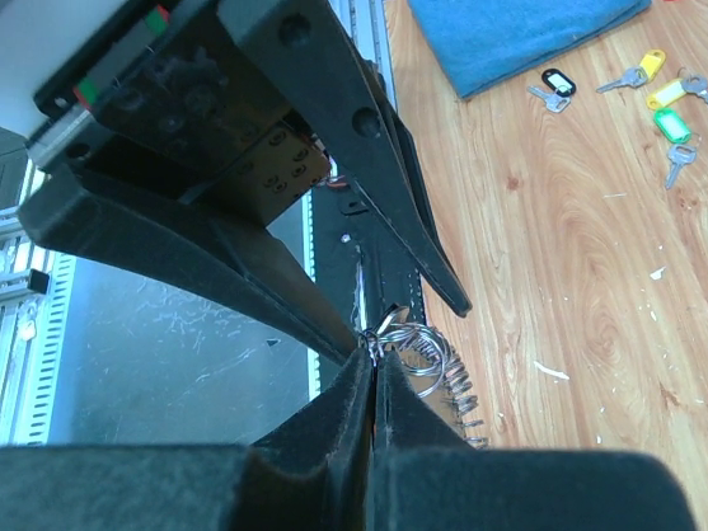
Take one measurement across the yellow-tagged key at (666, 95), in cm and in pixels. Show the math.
Real span ≈ 4.0 cm
Edges: (648, 107), (682, 86)
Span in pixels = √((682 − 648)² + (107 − 86)²) = 40 px
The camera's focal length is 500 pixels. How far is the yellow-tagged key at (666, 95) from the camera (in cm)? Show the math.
Distance = focal length × real span / span in pixels = 500 × 4.0 / 40 = 50.0 cm
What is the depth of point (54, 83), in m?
0.118
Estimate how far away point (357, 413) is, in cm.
9.6
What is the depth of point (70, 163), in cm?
12.1
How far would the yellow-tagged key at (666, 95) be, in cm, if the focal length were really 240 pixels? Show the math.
Distance = focal length × real span / span in pixels = 240 × 4.0 / 40 = 24.0 cm
